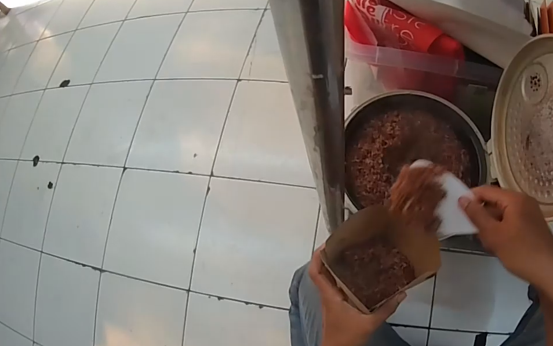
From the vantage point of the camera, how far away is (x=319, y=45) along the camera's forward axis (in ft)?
0.52

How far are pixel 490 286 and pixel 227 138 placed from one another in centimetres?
79.6

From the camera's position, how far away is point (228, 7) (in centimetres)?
119.4

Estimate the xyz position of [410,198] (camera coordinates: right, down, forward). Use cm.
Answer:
(13.6, 2.4, 34.4)

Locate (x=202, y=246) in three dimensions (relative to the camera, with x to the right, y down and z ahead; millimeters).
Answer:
(-194, 181, 888)

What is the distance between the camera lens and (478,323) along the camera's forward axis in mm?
705

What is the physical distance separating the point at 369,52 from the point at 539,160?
0.30 meters

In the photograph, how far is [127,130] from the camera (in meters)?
1.07

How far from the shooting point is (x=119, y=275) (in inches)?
36.14

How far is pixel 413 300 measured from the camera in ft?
2.45

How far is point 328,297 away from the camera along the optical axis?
0.42m

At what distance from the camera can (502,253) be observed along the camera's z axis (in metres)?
0.29

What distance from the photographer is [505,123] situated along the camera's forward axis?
0.47m

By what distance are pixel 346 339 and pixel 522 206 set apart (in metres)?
0.27

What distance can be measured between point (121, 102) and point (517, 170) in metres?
1.15

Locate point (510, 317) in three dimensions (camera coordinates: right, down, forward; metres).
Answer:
(0.584, 0.358, 0.702)

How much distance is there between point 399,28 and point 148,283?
0.84 meters
